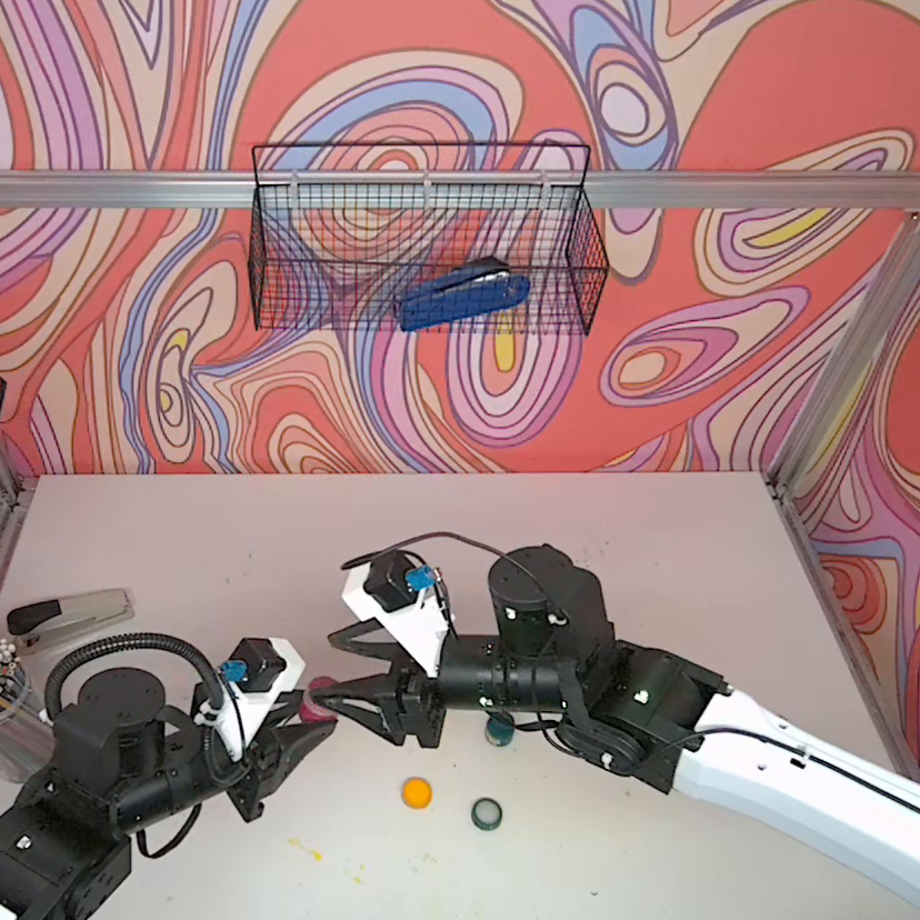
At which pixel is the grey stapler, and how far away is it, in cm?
(90, 607), 105.8 cm
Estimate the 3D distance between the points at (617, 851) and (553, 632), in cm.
48.1
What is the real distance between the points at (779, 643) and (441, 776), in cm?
48.5
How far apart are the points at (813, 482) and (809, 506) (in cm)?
3.5
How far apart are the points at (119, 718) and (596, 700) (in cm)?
31.6
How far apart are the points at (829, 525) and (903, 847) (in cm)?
85.0
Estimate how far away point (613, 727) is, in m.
0.52
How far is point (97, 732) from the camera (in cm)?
51.4
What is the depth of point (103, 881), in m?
0.53
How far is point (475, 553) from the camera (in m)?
0.49
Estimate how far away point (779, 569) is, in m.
1.13
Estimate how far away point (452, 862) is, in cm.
86.7
